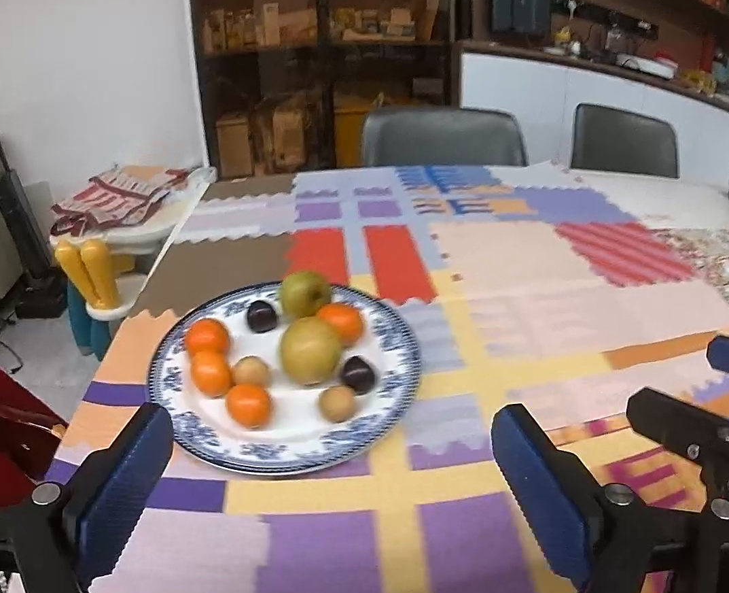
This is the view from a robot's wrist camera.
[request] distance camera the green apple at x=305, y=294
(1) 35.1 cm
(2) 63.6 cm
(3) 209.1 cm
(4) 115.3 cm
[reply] 1
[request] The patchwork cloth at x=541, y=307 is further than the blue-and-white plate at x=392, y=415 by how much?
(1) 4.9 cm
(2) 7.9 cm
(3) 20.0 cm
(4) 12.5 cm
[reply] 4
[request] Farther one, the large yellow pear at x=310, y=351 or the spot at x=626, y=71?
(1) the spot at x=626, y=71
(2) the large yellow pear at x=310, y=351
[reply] 1
